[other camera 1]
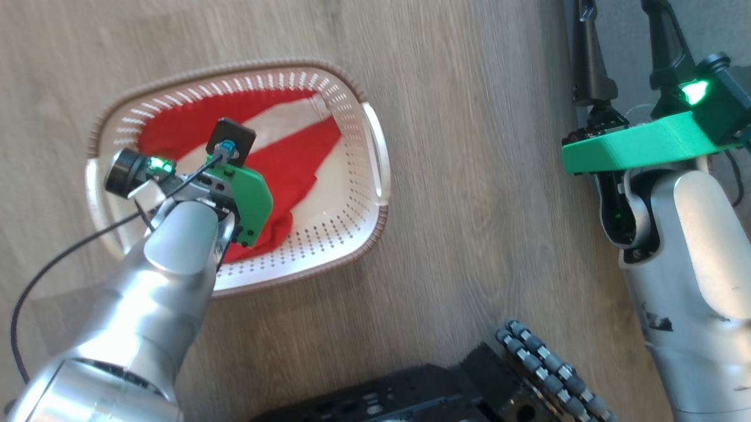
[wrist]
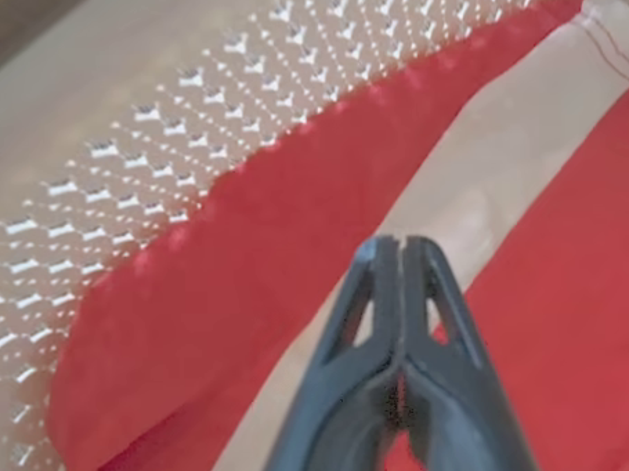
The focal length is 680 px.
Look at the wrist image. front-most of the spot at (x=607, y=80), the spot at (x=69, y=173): spot at (x=69, y=173)
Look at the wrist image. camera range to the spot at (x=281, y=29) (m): 0.150
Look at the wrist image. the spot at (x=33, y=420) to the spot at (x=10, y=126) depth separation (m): 0.091
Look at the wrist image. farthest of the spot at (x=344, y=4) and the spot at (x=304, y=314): spot at (x=304, y=314)
